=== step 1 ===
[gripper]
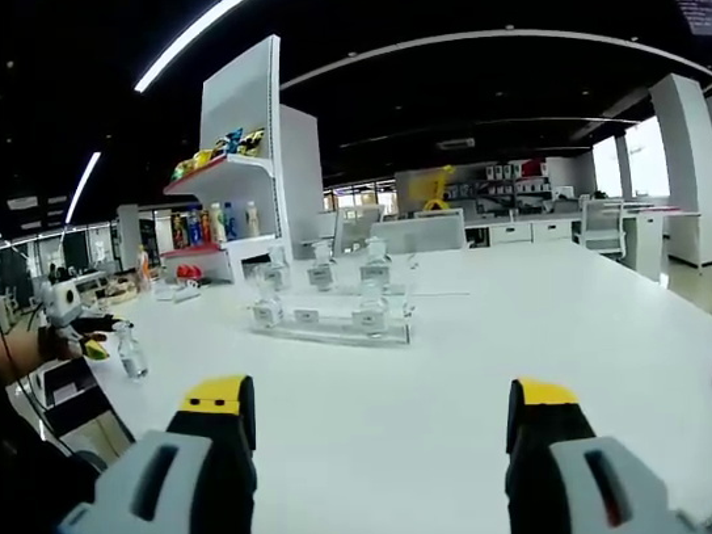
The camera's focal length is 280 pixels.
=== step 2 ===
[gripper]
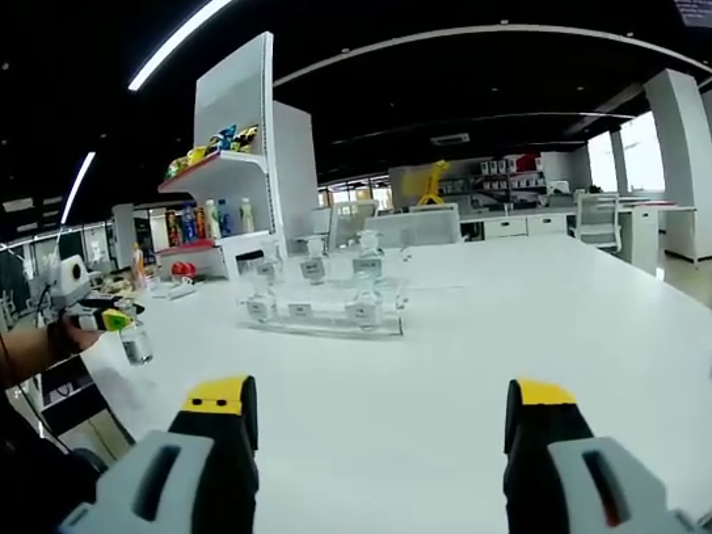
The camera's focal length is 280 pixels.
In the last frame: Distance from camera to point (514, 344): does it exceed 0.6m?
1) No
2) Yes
1) No
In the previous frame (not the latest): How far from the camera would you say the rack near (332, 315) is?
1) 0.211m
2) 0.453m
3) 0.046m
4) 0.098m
2) 0.453m
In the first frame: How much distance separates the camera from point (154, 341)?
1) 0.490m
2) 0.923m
1) 0.490m
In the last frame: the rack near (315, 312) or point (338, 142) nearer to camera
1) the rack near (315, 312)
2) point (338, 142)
1) the rack near (315, 312)
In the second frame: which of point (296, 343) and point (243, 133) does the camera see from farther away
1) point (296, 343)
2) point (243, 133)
2) point (243, 133)
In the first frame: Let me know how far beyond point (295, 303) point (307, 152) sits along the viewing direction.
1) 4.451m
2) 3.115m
2) 3.115m
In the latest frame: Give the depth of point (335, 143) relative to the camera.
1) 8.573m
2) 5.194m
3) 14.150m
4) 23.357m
2) 5.194m
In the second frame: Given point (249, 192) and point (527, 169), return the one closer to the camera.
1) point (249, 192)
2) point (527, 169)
1) point (249, 192)
